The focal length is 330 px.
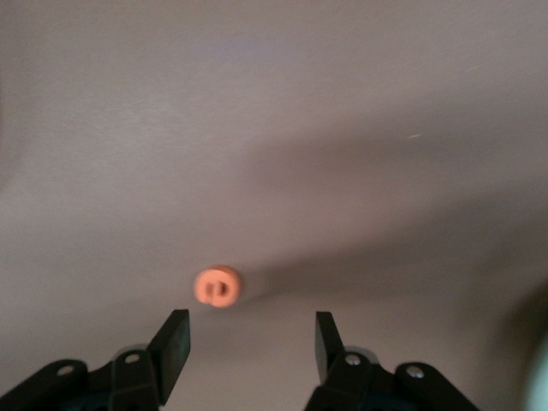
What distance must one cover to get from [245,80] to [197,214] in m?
0.084

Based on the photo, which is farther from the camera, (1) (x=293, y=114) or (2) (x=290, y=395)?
(2) (x=290, y=395)

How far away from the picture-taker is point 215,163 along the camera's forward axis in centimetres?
19.6

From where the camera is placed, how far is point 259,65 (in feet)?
0.597

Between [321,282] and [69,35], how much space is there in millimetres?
206

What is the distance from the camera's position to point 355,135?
18.7 cm

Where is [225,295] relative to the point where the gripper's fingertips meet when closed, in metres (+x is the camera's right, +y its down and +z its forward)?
(-0.021, -0.004, 0.045)

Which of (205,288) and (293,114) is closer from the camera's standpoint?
(293,114)

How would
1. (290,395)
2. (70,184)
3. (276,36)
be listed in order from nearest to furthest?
(276,36) → (70,184) → (290,395)

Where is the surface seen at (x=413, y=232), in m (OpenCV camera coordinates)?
(0.082, 0.015, 0.197)

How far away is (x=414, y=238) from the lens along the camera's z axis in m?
0.198

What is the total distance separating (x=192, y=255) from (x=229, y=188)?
0.050 meters

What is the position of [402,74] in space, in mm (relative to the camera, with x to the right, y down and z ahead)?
(69, -71, 178)

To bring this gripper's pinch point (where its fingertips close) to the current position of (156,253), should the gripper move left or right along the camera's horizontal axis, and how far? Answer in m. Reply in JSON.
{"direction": "left", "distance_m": 0.066}

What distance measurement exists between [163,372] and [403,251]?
147 millimetres

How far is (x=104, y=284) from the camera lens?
220 mm

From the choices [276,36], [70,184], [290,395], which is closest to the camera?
[276,36]

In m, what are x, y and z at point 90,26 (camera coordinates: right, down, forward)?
(-0.104, -0.101, 0.183)

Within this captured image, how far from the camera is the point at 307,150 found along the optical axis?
0.191 m

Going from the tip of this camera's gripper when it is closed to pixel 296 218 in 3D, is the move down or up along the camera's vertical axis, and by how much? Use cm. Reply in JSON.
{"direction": "up", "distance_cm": 5.3}

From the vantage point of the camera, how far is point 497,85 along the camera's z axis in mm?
176

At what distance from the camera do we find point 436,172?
0.189 metres

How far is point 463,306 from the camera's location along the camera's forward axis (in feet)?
0.674

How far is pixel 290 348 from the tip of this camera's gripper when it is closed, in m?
0.070

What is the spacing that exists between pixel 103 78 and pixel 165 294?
13.8 centimetres

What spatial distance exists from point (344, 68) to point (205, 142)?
0.088 meters

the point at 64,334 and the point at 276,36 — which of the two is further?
the point at 64,334
